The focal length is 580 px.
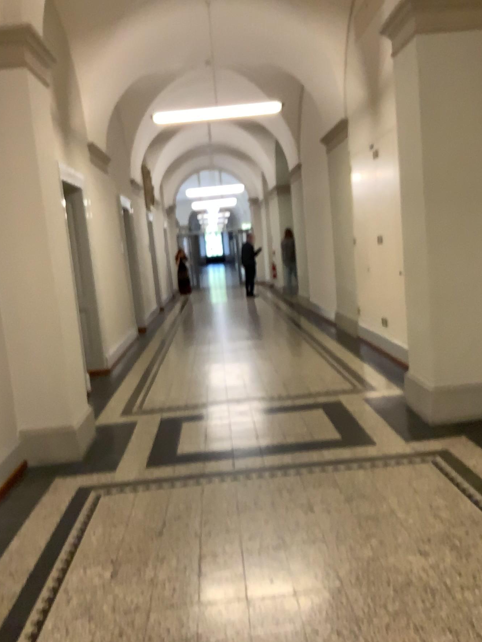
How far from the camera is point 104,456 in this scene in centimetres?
429

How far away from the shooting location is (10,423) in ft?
13.3

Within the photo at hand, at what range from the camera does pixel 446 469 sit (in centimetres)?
353

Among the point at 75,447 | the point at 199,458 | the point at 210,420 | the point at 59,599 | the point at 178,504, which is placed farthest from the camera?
the point at 210,420

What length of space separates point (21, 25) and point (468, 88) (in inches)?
122

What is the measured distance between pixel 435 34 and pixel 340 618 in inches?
148

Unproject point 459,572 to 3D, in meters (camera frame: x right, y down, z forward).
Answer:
(0.92, 1.06, 2.46)

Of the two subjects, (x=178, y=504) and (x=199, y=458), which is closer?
(x=178, y=504)

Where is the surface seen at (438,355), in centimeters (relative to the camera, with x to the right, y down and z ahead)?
(148, 26, 440)

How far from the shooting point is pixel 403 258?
464 centimetres

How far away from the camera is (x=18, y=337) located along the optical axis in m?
4.10

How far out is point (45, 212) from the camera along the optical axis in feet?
13.4

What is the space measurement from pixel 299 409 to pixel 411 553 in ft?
7.58

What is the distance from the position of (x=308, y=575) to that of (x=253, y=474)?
119 centimetres

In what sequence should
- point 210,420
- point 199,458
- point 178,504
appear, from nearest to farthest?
point 178,504
point 199,458
point 210,420

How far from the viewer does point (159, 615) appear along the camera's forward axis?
92.0 inches

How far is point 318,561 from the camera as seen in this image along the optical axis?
104 inches

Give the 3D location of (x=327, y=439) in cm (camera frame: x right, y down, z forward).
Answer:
(62, 86, 424)

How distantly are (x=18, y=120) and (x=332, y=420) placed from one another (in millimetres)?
3185

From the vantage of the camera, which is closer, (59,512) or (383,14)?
(59,512)

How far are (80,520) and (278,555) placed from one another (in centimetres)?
119

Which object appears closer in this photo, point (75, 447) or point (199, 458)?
point (199, 458)

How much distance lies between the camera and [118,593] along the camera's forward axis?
98.6 inches
